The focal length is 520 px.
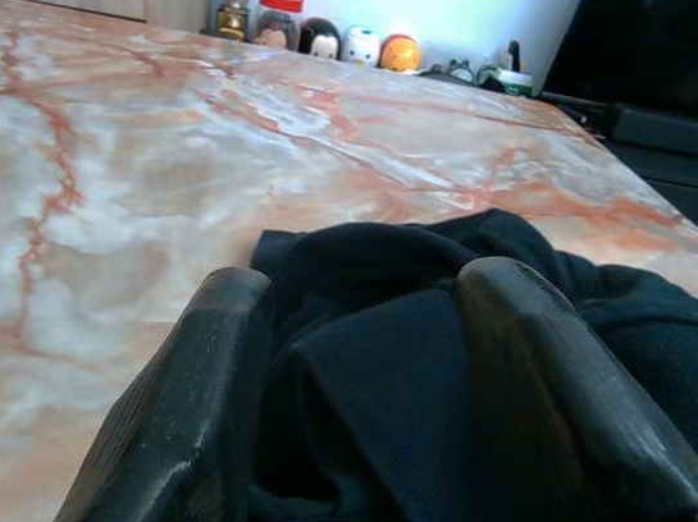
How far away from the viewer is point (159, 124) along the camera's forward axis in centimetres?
43.3

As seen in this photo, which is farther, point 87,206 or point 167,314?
point 87,206

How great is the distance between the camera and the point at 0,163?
1.088 feet

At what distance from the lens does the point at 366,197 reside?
15.62 inches

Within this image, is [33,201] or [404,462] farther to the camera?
[33,201]

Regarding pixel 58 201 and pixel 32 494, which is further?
pixel 58 201

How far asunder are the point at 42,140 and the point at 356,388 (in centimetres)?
34.2

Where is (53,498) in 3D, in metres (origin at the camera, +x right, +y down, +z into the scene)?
(-0.098, 0.079, 0.170)

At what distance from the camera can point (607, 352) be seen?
0.225 feet

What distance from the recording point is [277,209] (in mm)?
354

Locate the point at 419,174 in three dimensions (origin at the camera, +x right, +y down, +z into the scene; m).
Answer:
(0.061, -0.075, 0.456)

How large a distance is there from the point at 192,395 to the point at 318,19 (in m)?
1.264

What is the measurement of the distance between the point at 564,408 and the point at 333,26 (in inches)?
49.31

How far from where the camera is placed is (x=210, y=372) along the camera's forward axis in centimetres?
6.4

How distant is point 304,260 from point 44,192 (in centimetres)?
19.6

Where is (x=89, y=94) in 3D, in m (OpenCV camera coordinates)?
(-0.233, -0.150, 0.459)

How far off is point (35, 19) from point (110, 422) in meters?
0.733

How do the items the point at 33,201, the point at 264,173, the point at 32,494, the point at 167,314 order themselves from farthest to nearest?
the point at 264,173, the point at 33,201, the point at 167,314, the point at 32,494

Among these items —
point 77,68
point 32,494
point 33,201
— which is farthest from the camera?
point 77,68

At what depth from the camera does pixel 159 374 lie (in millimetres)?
64

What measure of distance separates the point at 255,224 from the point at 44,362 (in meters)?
0.152

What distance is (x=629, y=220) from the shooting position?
0.473m

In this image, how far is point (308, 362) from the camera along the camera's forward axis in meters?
0.148
